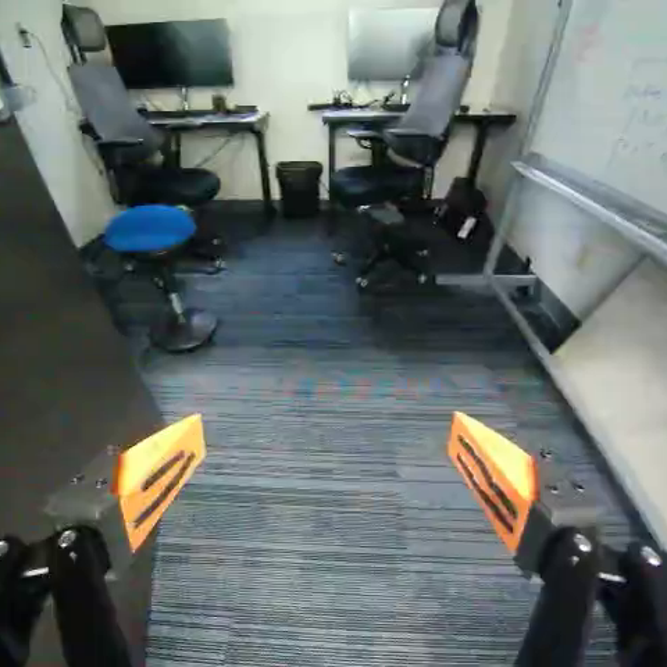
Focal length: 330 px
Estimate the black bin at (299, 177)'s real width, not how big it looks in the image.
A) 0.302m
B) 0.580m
A) 0.302m
